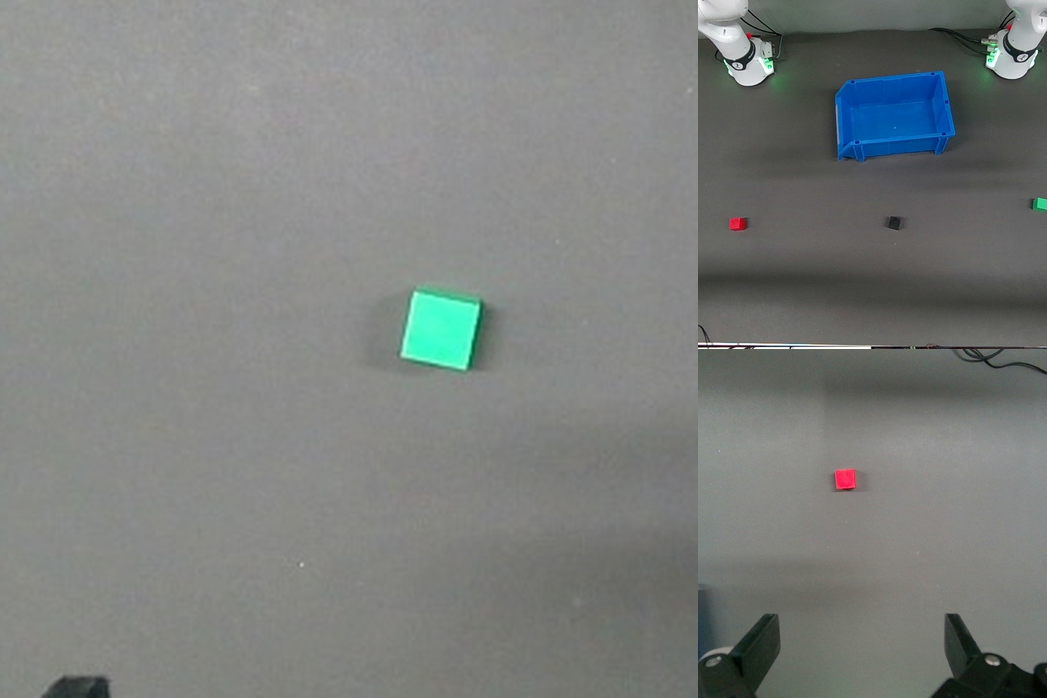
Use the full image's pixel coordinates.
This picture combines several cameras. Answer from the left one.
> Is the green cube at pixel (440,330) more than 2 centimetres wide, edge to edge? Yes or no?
Yes.
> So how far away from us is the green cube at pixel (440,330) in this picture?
About 55.3 centimetres.
